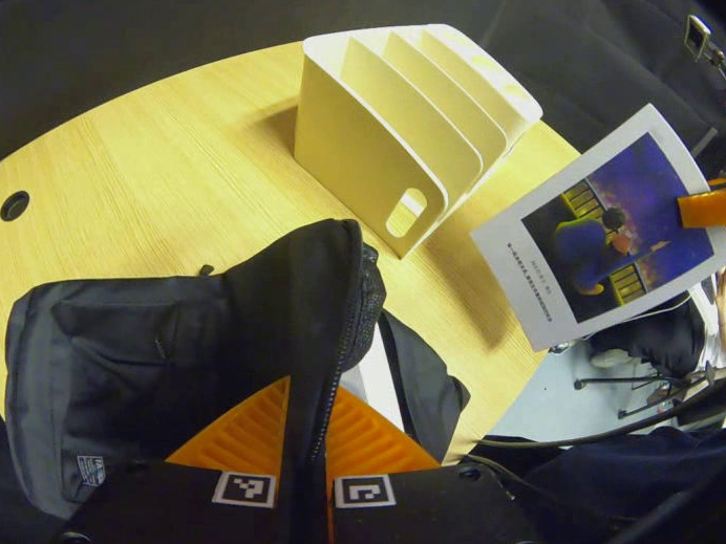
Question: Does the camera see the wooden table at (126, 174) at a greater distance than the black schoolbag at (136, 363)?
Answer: Yes.

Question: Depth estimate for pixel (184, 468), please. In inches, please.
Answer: Maybe 2.5 in.

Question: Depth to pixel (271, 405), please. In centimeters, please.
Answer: Maybe 11.2 cm.

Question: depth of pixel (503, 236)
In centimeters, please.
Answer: I'd estimate 32.6 cm.

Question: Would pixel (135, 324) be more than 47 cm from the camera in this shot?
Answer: No.

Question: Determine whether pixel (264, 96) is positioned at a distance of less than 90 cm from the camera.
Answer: Yes.

